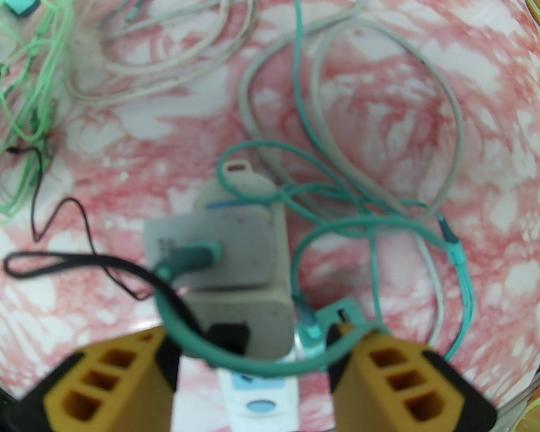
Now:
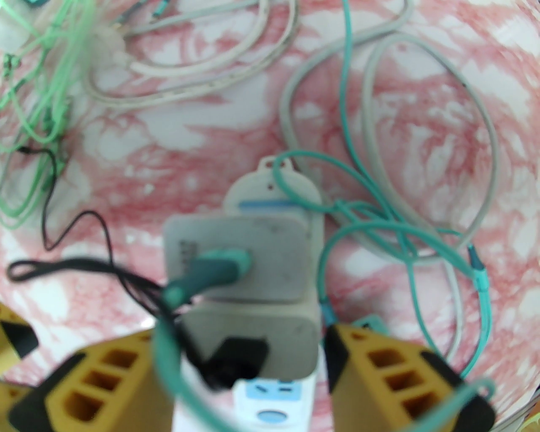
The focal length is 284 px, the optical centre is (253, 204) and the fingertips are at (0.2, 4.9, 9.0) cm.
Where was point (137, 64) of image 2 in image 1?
[112, 65]
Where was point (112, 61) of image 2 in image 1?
[90, 64]
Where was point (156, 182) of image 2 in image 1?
[130, 169]
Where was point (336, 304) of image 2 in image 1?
[304, 279]
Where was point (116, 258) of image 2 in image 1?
[97, 244]
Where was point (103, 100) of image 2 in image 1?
[83, 99]
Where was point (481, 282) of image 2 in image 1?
[457, 256]
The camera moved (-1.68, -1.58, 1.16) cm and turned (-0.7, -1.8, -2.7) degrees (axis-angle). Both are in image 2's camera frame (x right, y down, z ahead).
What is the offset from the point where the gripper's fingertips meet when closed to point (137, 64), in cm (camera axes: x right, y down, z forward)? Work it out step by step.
In image 1: (112, 65)
Lens distortion: small
With the camera's turn undone = (112, 65) rotated by (0.7, 1.8, 2.7) degrees = (129, 56)
Disparity in x = 129 − 137 = -8 px, too small to triangulate
Estimated depth ≈ 16.2 cm
Right of the camera ≈ -7.9 cm
Down from the camera ≈ -9.6 cm
Offset = (right, down, depth) − fingertips = (-7.9, -9.6, 16.2) − (0.2, 4.9, 9.0) = (-8.1, -14.5, 7.2) cm
Is that point where the fingertips would close? no
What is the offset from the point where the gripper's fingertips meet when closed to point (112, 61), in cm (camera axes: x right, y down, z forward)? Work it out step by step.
In image 1: (90, 64)
Lens distortion: small
With the camera's turn undone = (90, 64) rotated by (0.7, 1.8, 2.7) degrees = (107, 55)
Disparity in y = 55 − 61 = -6 px, too small to triangulate
Estimated depth ≈ 15.8 cm
Right of the camera ≈ -9.9 cm
Down from the camera ≈ -10.0 cm
Offset = (right, down, depth) − fingertips = (-9.9, -10.0, 15.8) − (0.2, 4.9, 9.0) = (-10.1, -14.9, 6.8) cm
Is that point where the fingertips would close? no
